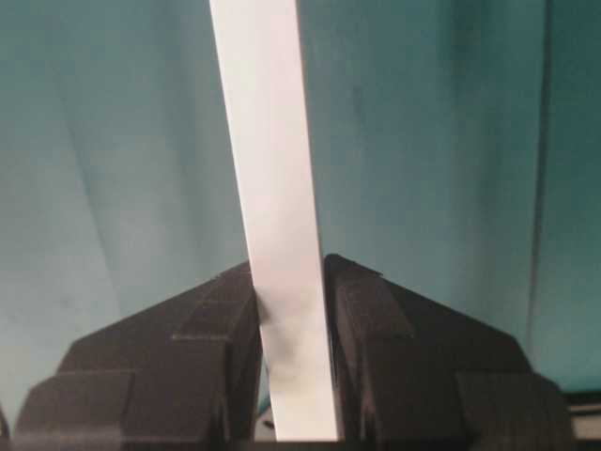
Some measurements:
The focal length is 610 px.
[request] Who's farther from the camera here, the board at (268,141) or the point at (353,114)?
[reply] point at (353,114)
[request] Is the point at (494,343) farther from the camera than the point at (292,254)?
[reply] No.
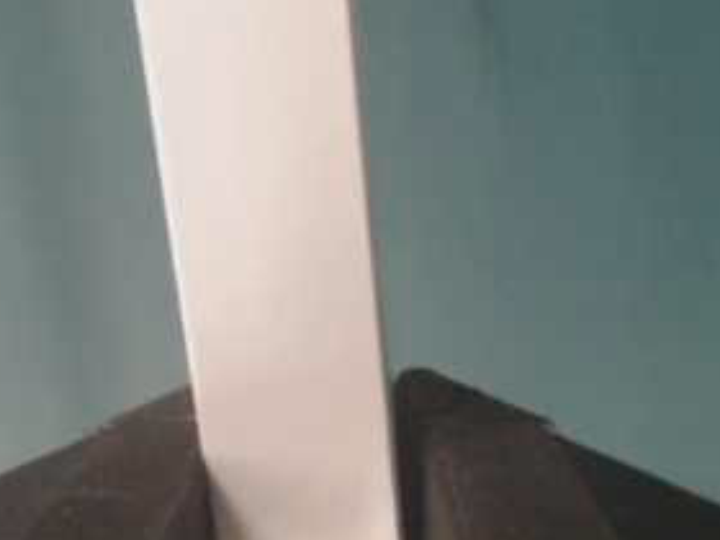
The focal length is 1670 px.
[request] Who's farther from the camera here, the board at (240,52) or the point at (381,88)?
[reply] point at (381,88)
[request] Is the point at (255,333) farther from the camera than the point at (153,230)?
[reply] No.
